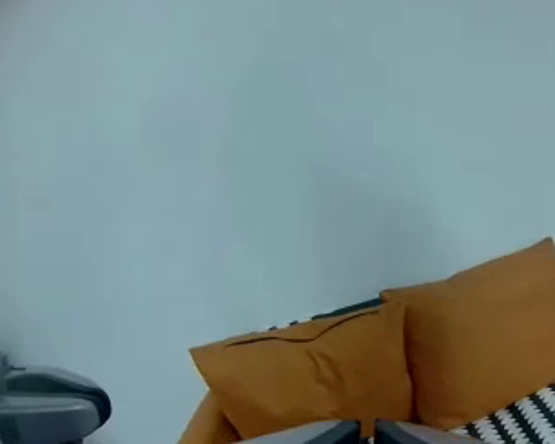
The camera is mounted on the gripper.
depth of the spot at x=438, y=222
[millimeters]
Measured from the camera, the spot at x=438, y=222 is 638 millimeters away.

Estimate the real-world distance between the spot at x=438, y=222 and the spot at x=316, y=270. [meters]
The spot at x=438, y=222 and the spot at x=316, y=270 are 0.351 meters apart.

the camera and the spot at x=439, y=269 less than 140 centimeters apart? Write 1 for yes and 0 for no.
1

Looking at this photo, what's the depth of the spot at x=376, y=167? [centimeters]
Looking through the camera, the spot at x=376, y=167 is about 66.6 centimeters away.

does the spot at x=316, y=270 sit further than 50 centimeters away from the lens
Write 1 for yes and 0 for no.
1

